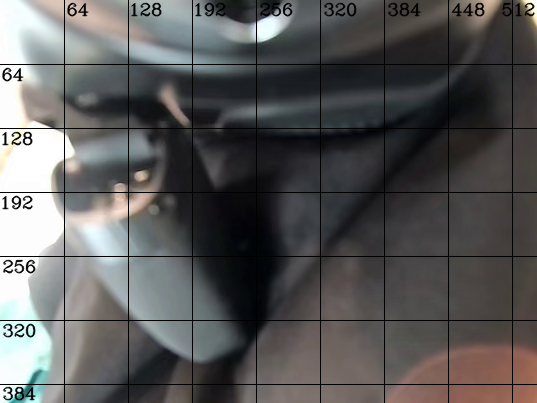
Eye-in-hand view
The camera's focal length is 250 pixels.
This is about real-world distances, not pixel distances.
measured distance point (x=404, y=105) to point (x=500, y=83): 3.0 centimetres
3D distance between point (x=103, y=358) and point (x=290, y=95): 11.3 centimetres
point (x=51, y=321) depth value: 13.5 centimetres
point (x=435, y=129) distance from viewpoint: 7.6 centimetres
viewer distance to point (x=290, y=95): 6.1 centimetres
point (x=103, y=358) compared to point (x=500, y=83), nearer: point (x=500, y=83)
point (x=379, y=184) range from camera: 7.8 centimetres
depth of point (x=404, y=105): 6.8 centimetres
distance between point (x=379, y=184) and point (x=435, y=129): 2.2 centimetres
